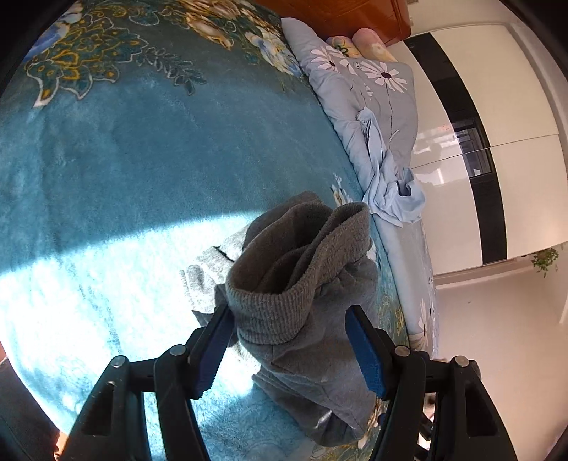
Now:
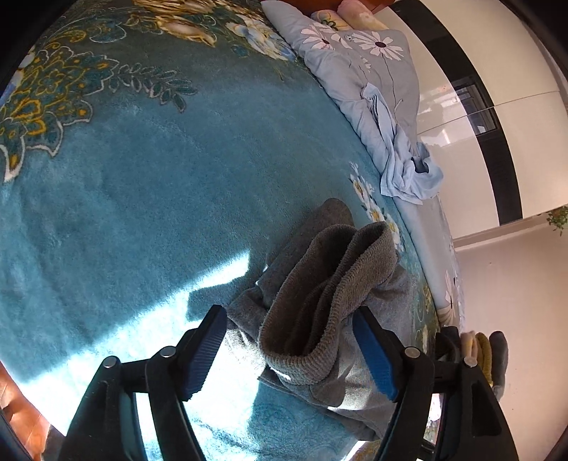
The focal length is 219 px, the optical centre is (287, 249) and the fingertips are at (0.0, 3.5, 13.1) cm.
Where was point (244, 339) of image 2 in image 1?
[204, 283]
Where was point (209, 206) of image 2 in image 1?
[194, 171]
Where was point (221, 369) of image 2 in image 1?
[171, 305]
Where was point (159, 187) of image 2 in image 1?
[156, 145]
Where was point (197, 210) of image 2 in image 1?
[183, 171]
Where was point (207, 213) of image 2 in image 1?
[191, 176]
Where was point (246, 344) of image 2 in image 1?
[205, 289]
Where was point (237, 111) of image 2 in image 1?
[236, 106]
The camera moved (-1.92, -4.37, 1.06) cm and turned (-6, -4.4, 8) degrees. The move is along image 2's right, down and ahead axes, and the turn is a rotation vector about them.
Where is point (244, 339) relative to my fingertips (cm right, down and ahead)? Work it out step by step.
Same point in image 1: (204, 283)
Lens distortion: small
Without the rotation = (204, 283) rotated by (6, 4.4, -8) degrees = (227, 269)
Shift in y = 269 - 339 = -70 px
Pixels from centre = 269 - 249 = 20 px
Depth = (focal length * move down - pixels from centre * move ahead) / shift = (219 * (-4.37) - 20 * 1.06) / (-70) = (-957.03 - 21.2) / (-70) = -978.23 / (-70) = 14.0 cm
Right of the camera: about -2.9 cm
Down from the camera: about 6.2 cm
From the fingertips = (right, down, depth) - fingertips = (-2.9, 6.2, 14.0) - (0.0, 3.5, 13.1) = (-2.9, 2.7, 0.9) cm
Is that point where the fingertips would close? no
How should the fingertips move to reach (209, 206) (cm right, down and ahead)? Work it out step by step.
Same point in image 1: (194, 171)
Lens distortion: too large to triangulate
Depth: about 16.6 cm
Right of the camera: about -6.3 cm
Down from the camera: about -3.5 cm
From the fingertips = (right, down, depth) - fingertips = (-6.3, -3.5, 16.6) - (0.0, 3.5, 13.1) = (-6.3, -7.0, 3.5) cm
Is that point where the fingertips would close? no
